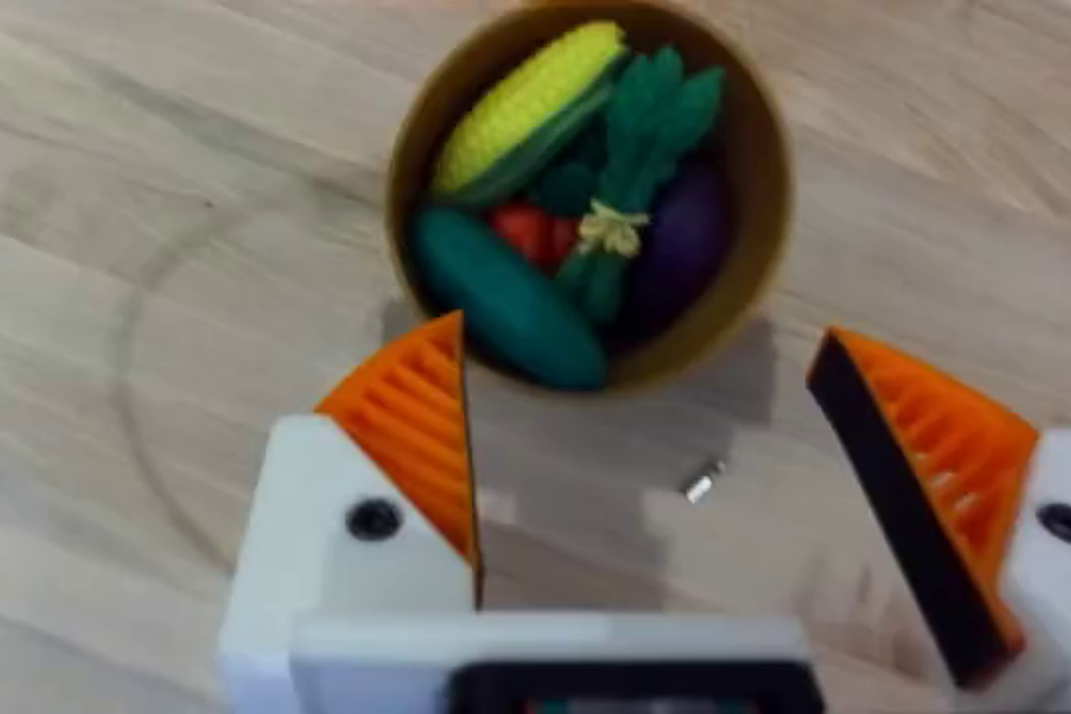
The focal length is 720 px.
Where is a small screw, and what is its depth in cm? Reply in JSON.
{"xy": [705, 482], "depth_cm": 35.1}
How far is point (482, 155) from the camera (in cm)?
27.6
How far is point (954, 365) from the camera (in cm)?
35.0
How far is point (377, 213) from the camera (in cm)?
35.8
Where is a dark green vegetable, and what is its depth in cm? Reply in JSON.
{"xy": [510, 298], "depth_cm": 28.0}
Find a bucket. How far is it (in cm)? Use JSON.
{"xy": [750, 238], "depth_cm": 27.4}
